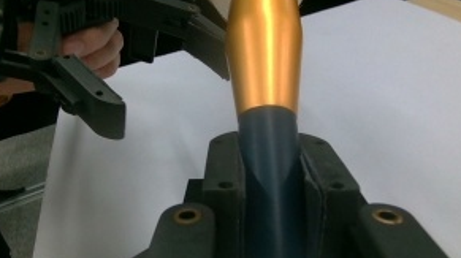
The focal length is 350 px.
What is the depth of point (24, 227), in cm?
120.7
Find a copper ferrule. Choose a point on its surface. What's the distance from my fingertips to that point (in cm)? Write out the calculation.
Where the fingertips would meet: at (262, 160), depth ~ 11.2 cm
Copper ferrule: at (262, 46), depth ~ 8.4 cm
Forward = object depth - fingertip depth = 8.4 - 11.2 = -2.8 cm
Right of the fingertips ~ -0.2 cm
Down from the fingertips ~ -2.9 cm
Straight-line distance = sqrt(forward**2 + right**2 + down**2) = sqrt((-2.8)**2 + (-0.2)**2 + (-2.9)**2) = 4.0 cm
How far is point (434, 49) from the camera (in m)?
0.385
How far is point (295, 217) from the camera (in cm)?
7.9
